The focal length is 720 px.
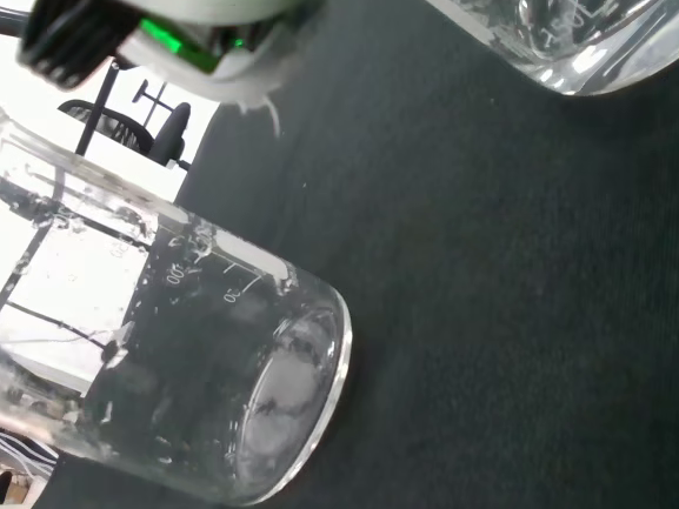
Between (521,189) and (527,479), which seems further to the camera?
(521,189)

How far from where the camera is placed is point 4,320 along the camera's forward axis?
0.467ft

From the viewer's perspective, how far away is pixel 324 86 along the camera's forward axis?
1.043 feet

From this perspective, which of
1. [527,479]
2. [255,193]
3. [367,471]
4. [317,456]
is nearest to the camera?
[527,479]

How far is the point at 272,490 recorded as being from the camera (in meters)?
0.171

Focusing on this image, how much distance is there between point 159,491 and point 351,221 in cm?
11.7

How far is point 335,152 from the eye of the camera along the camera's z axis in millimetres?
261

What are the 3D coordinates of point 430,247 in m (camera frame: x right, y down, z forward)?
(0.021, -0.002, 0.167)

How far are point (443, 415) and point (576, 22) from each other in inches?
2.92

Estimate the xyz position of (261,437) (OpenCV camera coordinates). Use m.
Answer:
(-0.018, 0.042, 0.166)

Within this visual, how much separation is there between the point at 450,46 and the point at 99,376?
13.5 cm

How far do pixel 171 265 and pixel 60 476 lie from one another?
0.295 m

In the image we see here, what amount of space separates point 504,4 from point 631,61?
25 mm

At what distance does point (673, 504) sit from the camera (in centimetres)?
8.7

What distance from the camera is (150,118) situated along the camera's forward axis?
3.834m

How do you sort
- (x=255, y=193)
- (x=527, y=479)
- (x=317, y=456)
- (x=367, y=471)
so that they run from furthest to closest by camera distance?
(x=255, y=193), (x=317, y=456), (x=367, y=471), (x=527, y=479)

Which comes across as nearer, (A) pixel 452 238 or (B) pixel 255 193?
(A) pixel 452 238

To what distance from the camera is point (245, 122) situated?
44.0cm

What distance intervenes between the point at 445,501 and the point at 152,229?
0.085 meters

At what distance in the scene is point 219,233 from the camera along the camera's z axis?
0.572 feet

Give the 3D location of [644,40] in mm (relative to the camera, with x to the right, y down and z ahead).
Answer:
(52, -37, 123)

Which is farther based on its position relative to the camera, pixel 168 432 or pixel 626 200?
pixel 168 432

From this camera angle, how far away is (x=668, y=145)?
116 millimetres
